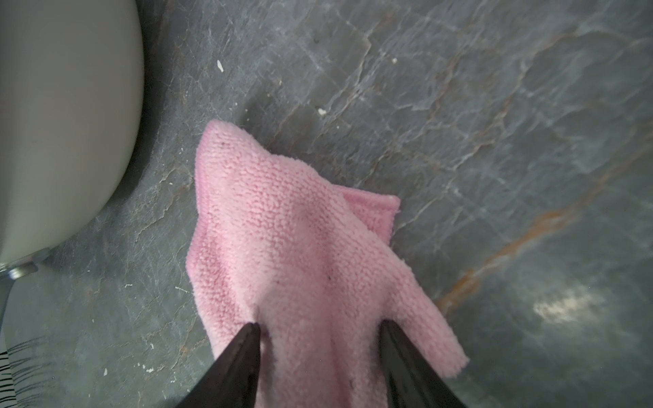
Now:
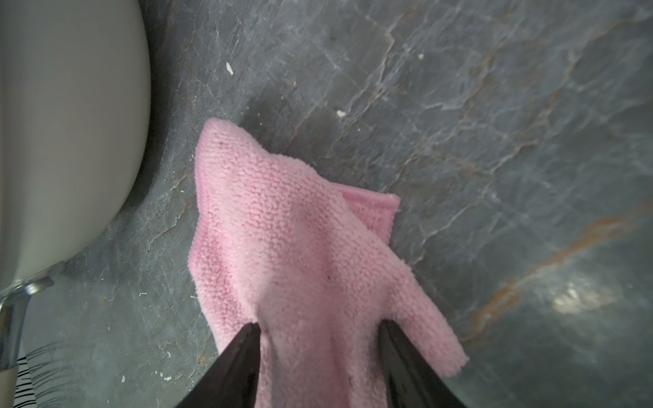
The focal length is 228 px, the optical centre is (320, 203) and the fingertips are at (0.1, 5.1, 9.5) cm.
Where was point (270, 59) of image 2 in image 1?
[258, 58]
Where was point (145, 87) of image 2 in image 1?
[138, 81]
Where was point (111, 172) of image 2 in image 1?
[100, 161]
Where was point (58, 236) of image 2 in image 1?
[44, 223]
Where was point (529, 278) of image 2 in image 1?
[486, 268]
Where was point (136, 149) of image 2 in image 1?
[127, 142]
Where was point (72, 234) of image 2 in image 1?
[58, 221]
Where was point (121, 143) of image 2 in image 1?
[112, 134]
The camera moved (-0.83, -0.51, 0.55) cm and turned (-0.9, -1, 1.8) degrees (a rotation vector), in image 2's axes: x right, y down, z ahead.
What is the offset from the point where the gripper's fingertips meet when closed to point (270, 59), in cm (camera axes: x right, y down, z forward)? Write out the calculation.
In image 1: (258, 58)
Lens distortion: small
With the camera's turn undone = (258, 58) rotated by (0.9, 1, -1.8) degrees = (257, 56)
Shift in x = 257 - 270 = -13 px
Pixels from centre = 257 - 320 = -63 px
Depth = (focal length * move right - pixels from centre * move ahead) / shift = (228 * (-0.83) - (-63) * 0.55) / (-13) = (-189.24 - (-34.65)) / (-13) = -154.59 / (-13) = 11.9 cm
Right of the camera: about -2.5 cm
Down from the camera: about -7.0 cm
Offset = (right, down, depth) - fingertips = (-2.5, -7.0, 11.9) - (0.1, 5.1, 9.5) = (-2.6, -12.1, 2.4) cm
Between the fingers? no
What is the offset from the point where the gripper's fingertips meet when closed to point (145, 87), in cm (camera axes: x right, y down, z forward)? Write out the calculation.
In image 1: (138, 81)
Lens distortion: small
With the camera's turn undone = (138, 81) rotated by (0.9, 1, -1.8) degrees = (139, 84)
Shift in x = 139 - 145 = -6 px, too small to triangulate
Estimated depth: about 15.7 cm
Right of the camera: about -12.1 cm
Down from the camera: about -7.4 cm
Offset = (right, down, depth) - fingertips = (-12.1, -7.4, 15.7) - (0.1, 5.1, 9.5) = (-12.2, -12.5, 6.2) cm
Between the fingers? no
